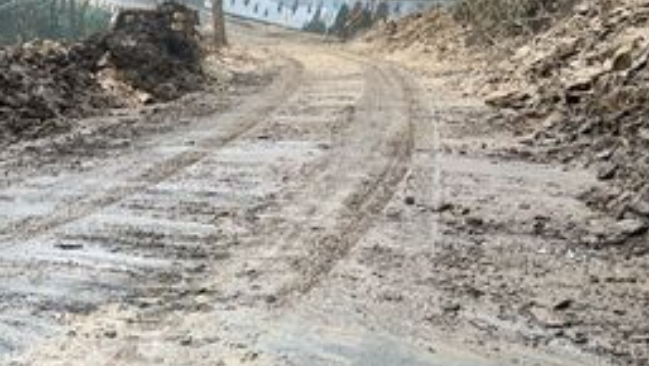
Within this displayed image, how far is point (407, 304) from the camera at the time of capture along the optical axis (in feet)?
13.3

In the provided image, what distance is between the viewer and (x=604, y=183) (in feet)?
20.3

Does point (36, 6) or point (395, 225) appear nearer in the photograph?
point (395, 225)

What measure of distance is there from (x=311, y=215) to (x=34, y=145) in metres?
3.41

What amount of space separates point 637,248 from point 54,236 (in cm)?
309

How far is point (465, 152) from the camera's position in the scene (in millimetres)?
7441

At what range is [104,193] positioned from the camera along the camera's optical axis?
615 centimetres

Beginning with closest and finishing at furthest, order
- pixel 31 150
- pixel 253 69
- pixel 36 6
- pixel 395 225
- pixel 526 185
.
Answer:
pixel 395 225
pixel 526 185
pixel 31 150
pixel 253 69
pixel 36 6

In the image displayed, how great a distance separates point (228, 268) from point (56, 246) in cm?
102

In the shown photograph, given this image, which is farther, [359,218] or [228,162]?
[228,162]

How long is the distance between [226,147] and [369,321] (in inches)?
165

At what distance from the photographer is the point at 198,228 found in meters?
5.26

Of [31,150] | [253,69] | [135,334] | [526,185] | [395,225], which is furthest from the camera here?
[253,69]

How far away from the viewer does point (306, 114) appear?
962 centimetres

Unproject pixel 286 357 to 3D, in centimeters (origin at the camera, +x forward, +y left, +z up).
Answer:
(349, 14, -65)

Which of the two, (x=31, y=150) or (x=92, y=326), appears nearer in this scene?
(x=92, y=326)

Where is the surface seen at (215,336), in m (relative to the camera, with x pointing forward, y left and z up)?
(3.67, 0.42, -0.60)

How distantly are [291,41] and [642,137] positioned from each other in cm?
2089

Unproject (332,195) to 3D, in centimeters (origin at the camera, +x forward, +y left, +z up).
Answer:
(595, -5, -8)

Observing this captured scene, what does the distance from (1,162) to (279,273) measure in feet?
11.9

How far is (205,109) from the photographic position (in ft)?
33.9

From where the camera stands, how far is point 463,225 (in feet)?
17.5

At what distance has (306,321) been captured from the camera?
12.6 ft
